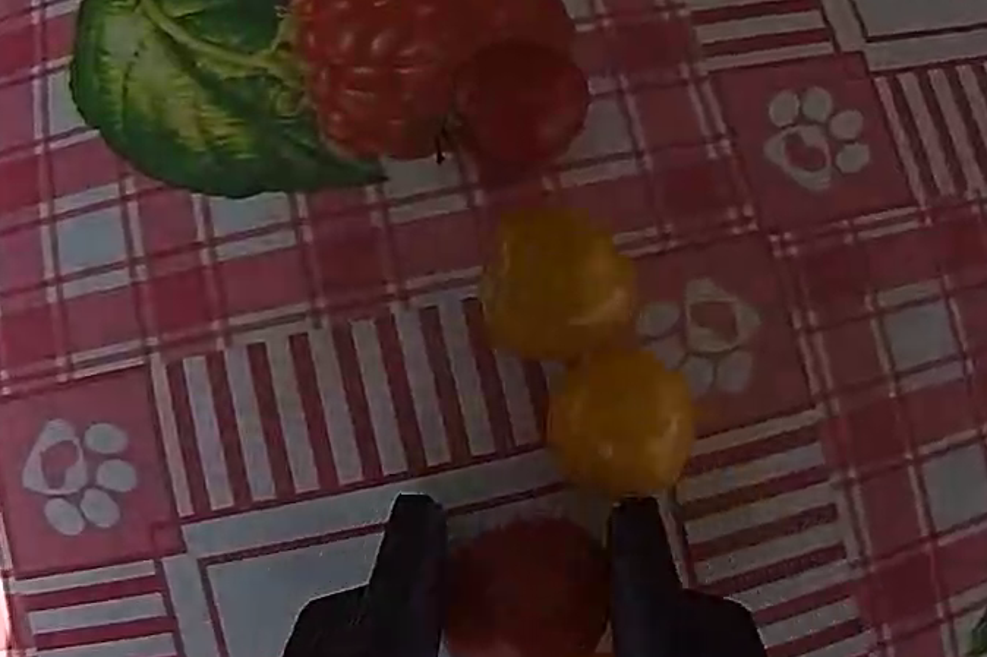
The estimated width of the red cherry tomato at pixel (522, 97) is 2.0 cm.
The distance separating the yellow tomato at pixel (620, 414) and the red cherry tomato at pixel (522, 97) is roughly 4.7 cm.
